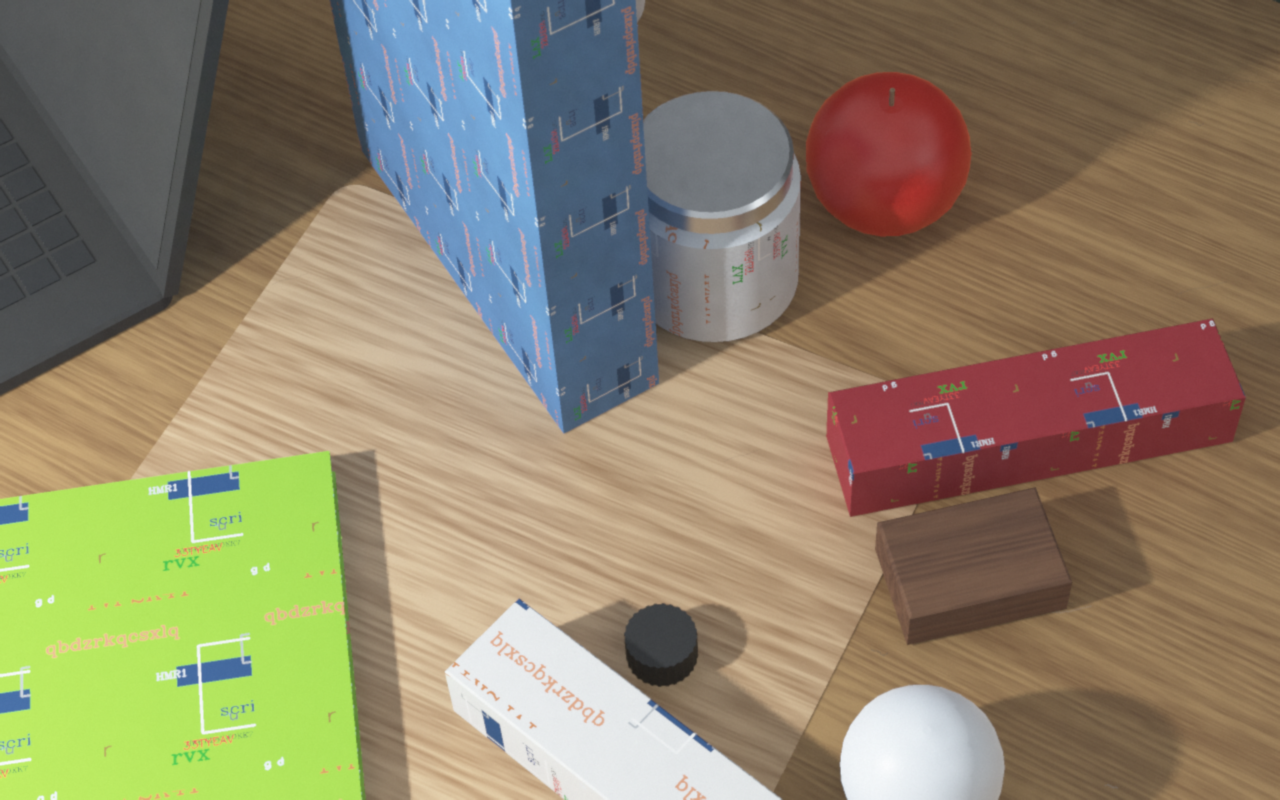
What's the camera's distance to the block @ (972, 565)? Roughly is fine. Write numbers in words.
Answer: One thousand fifty-six millimetres
What's the camera's distance to the box @ (1033, 417)? Roughly is fine. Write numbers in words.
Answer: One thousand eighty-three millimetres
What's the camera's distance to the jar @ (721, 215)? Roughly is fine. Write numbers in words.
Answer: One thousand seventy-nine millimetres
What's the camera's distance to the ball @ (922, 749)? Roughly is fine. Write numbers in words.
Answer: Nine hundred sixty-six millimetres
What's the camera's distance to pixel (1088, 235)? Roughly is fine. Write numbers in words.
Answer: One thousand one hundred eighty-seven millimetres
